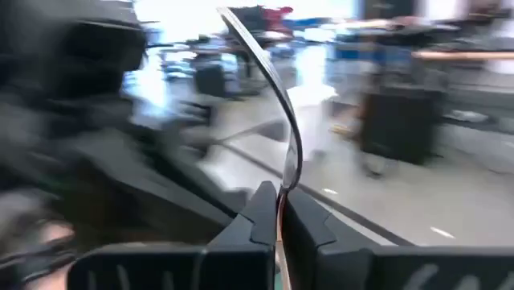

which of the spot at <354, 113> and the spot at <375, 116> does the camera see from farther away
the spot at <354, 113>
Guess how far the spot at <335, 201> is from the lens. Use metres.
1.84 metres
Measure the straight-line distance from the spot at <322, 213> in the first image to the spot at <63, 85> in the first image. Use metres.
0.14 metres
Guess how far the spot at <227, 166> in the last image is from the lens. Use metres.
2.47 metres
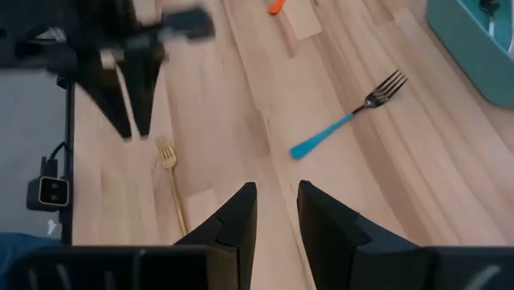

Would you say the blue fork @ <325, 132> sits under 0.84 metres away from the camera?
yes
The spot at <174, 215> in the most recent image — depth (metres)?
0.36 metres
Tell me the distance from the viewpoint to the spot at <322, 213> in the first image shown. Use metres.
0.08 metres
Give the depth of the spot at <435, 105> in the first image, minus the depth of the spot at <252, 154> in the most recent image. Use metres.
1.49 metres
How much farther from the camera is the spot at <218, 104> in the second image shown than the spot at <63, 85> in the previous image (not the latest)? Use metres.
0.27 metres
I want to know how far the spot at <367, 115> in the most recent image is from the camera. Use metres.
0.34 metres
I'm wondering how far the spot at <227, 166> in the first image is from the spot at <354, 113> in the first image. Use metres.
1.77 metres
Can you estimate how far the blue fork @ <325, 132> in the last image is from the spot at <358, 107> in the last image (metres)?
0.06 metres
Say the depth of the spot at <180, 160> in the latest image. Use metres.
0.39 metres
